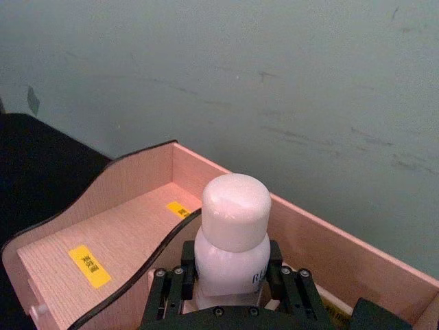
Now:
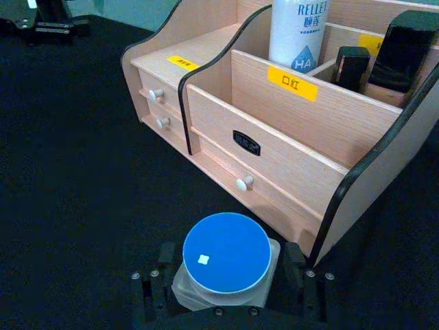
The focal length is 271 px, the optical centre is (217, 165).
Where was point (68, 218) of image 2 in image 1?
out of view
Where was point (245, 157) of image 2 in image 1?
out of view
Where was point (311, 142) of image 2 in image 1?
out of view
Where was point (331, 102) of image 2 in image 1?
out of view
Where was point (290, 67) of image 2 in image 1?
hidden
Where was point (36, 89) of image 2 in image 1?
out of view
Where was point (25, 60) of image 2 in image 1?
out of view
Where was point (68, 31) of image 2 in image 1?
out of view
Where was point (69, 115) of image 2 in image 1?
out of view
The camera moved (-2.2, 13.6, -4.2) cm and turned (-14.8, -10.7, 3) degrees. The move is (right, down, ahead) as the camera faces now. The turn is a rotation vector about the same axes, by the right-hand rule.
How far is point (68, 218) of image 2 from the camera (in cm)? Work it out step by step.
Match in image 1: out of view, so can't triangulate
Estimated depth: about 25.8 cm
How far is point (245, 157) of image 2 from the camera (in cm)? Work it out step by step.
Match in image 1: out of view, so can't triangulate
Estimated depth: about 22.4 cm
